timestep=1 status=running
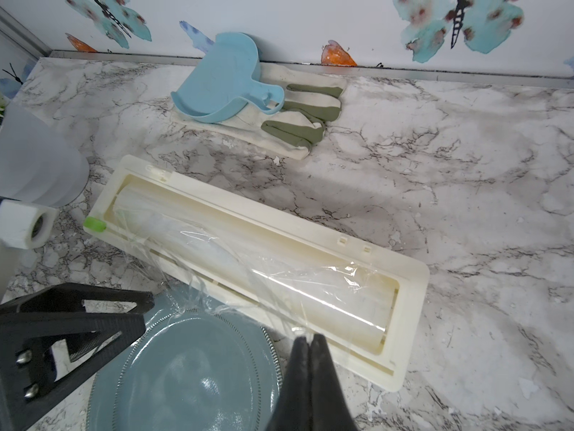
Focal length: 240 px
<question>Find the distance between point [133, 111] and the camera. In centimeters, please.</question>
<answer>43.2 centimeters.</answer>
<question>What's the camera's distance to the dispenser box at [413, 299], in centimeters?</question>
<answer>17.7 centimeters.</answer>
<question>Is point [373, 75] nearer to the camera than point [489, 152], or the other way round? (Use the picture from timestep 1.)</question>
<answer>Point [489, 152].</answer>
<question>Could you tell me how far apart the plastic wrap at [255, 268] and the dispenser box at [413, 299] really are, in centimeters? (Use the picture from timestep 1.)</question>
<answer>12.9 centimeters.</answer>
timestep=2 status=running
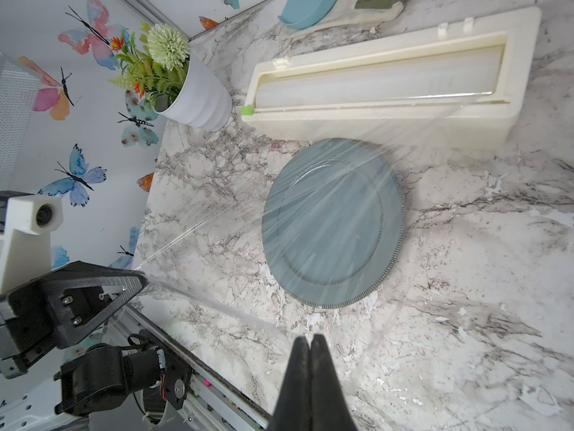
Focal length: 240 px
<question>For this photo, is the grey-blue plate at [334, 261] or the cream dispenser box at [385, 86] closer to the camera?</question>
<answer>The cream dispenser box.</answer>
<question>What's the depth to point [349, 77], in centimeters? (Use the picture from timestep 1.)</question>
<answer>34.6 centimeters.</answer>
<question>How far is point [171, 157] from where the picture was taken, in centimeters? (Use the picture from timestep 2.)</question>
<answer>66.0 centimeters.</answer>
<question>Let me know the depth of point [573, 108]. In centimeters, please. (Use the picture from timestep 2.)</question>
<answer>21.4 centimeters.</answer>
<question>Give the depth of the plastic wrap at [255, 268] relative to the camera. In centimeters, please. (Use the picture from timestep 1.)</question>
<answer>21.3 centimeters.</answer>
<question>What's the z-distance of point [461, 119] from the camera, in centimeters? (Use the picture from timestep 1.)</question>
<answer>28.9 centimeters.</answer>
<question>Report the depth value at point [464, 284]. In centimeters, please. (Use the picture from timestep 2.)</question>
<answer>24.3 centimeters.</answer>
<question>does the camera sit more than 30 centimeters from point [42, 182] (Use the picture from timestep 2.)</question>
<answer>Yes.</answer>
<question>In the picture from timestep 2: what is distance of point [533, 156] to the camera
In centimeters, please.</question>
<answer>22.7 centimeters.</answer>
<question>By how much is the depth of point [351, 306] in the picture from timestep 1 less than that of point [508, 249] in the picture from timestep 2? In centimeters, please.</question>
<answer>4.1 centimeters.</answer>
